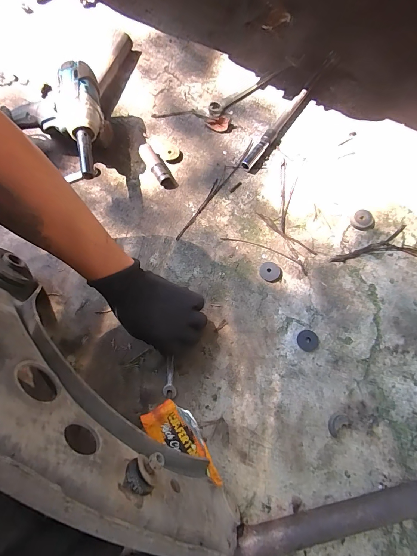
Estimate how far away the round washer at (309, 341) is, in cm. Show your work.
Edge pixels: (296, 341), (319, 341)
Physical size ≈ 3.4 cm
Size in the image = 319 − 296 = 23 px
Focal length ≈ 290 px
Distance from the camera = focal length × physical size / size in the image = 290 × 3.4 / 23 = 42.9 cm
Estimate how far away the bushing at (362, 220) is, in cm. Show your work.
Edge pixels: (350, 221), (374, 221)
Physical size ≈ 4.0 cm
Size in the image = 374 − 350 = 24 px
Distance from the camera = focal length × physical size / size in the image = 290 × 4.0 / 24 = 48.3 cm
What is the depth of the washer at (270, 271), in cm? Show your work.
Edge pixels: (259, 272), (282, 272)
Physical size ≈ 3.7 cm
Size in the image = 282 − 259 = 23 px
Distance from the camera = focal length × physical size / size in the image = 290 × 3.7 / 23 = 46.7 cm
